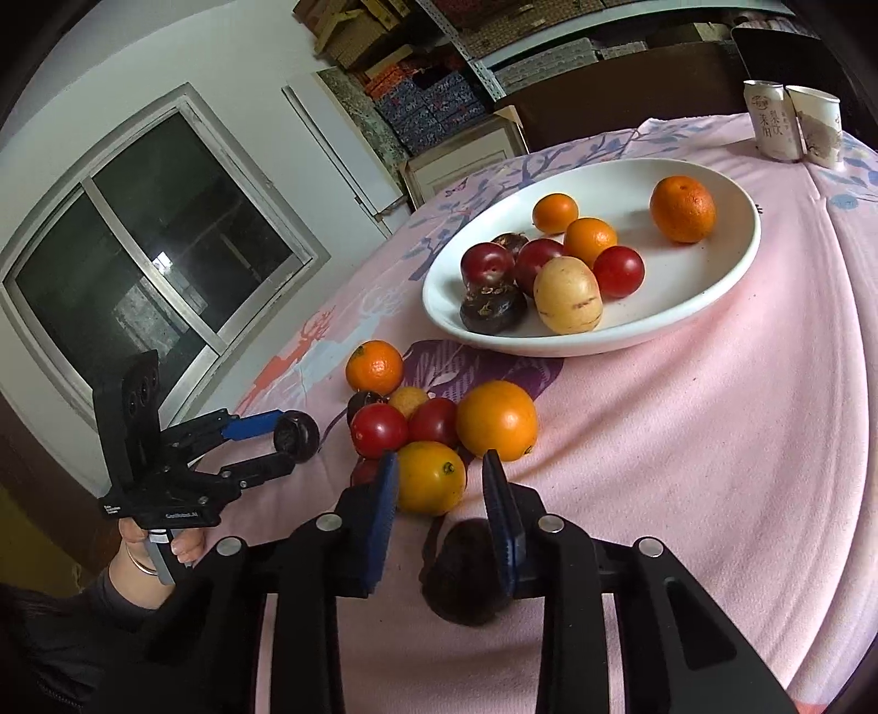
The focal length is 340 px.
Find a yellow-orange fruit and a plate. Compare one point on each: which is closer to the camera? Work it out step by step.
Yellow-orange fruit: pixel (431, 477), depth ≈ 14.0 cm
Plate: pixel (708, 297), depth ≈ 10.6 cm
Comparison: 10.6 < 14.0
Closer: plate
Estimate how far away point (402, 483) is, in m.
0.142
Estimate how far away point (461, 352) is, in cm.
23.8
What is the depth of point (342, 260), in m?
1.369
